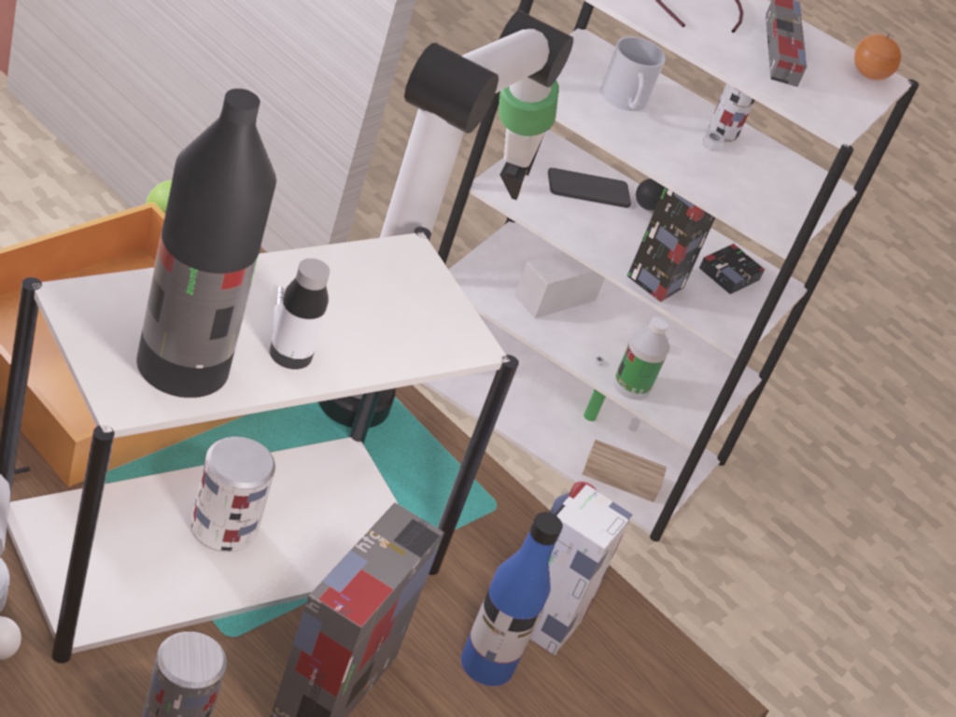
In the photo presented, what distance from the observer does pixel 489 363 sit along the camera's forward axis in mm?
1879

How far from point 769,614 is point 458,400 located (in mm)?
682

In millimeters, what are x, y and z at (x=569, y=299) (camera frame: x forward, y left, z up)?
(3354, -164, 106)

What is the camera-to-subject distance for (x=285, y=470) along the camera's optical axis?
2.140m

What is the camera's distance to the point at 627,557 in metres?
3.283

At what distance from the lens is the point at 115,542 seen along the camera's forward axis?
1997 mm

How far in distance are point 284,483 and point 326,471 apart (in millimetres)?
55

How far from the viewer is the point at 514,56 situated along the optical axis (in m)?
2.115

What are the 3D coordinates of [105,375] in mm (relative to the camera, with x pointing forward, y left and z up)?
(1725, 342, -16)

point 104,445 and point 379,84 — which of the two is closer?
point 104,445

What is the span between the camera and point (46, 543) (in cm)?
197.2

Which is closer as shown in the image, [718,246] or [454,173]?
[718,246]

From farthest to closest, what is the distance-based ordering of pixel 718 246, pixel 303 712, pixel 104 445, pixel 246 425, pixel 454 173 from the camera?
pixel 454 173 > pixel 718 246 > pixel 246 425 > pixel 303 712 > pixel 104 445

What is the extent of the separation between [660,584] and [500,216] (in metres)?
0.984

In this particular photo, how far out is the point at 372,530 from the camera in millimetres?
1840

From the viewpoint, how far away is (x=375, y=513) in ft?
6.984

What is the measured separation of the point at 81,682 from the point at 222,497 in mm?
240
